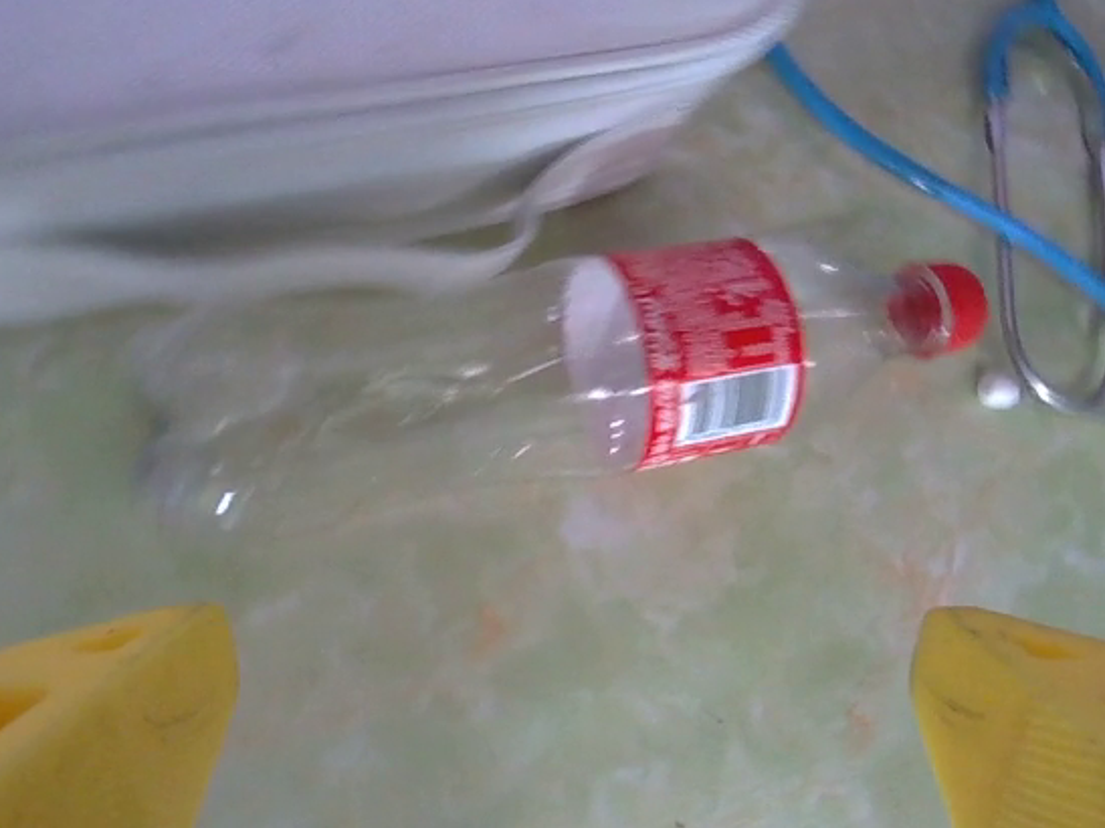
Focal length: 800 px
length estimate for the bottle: 23.3 cm
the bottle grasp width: 5.6 cm
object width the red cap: 3.0 cm
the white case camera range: 15.6 cm
